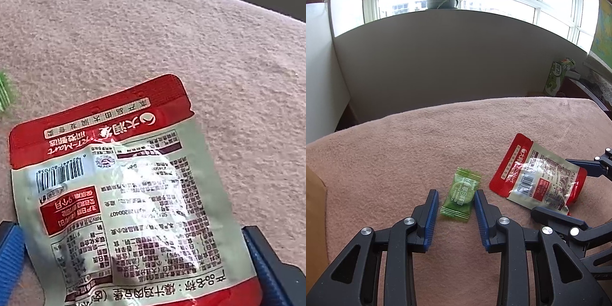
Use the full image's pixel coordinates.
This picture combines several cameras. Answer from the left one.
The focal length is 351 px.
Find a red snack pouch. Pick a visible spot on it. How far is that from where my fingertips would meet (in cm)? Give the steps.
Where the fingertips would meet: pixel (127, 234), depth: about 12.9 cm
Red snack pouch: pixel (129, 216), depth: about 11.1 cm
Ahead = object depth - fingertip depth = 11.1 - 12.9 = -1.8 cm
Right of the fingertips: about 0.0 cm
Down from the fingertips: about -1.1 cm
Distance = sqrt(ahead^2 + right^2 + down^2) = sqrt((-1.8)^2 + 0.0^2 + (-1.1)^2) = 2.1 cm
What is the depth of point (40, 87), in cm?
16.1
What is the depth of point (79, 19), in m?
0.189
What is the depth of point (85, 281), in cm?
10.3
